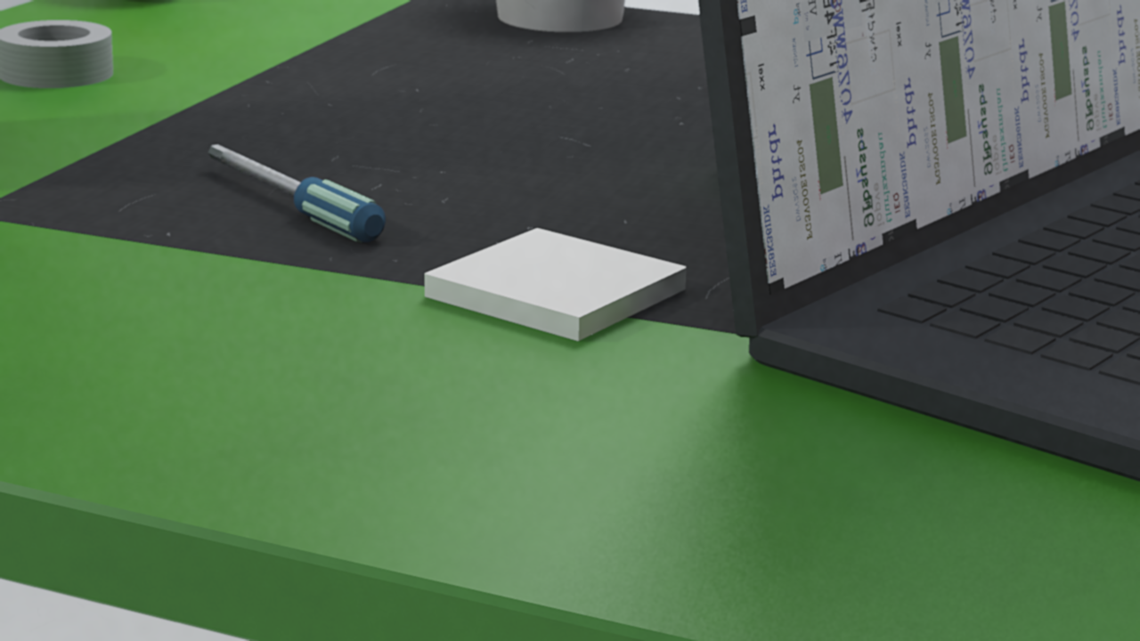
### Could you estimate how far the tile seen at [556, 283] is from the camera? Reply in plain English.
The distance from the camera to the tile seen at [556, 283] is 69.9 cm.

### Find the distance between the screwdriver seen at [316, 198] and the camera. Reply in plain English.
The depth at the screwdriver seen at [316, 198] is 76.6 cm.

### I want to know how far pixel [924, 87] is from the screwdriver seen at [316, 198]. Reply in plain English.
Going straight from pixel [924, 87] to the screwdriver seen at [316, 198] covers 21.9 cm.

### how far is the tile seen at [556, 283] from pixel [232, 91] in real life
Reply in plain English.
The 3D distance between pixel [232, 91] and the tile seen at [556, 283] comes to 30.0 cm.

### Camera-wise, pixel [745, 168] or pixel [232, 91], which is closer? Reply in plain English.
Looking at pixel [745, 168] and pixel [232, 91], what sits nearer the lens is pixel [745, 168].

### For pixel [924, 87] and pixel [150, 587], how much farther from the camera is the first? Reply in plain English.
The distance from the camera to pixel [924, 87] minus the distance to pixel [150, 587] comes out to 17.1 cm.

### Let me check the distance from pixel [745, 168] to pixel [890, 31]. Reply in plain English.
A string stretched from pixel [745, 168] to pixel [890, 31] would measure 9.4 cm.

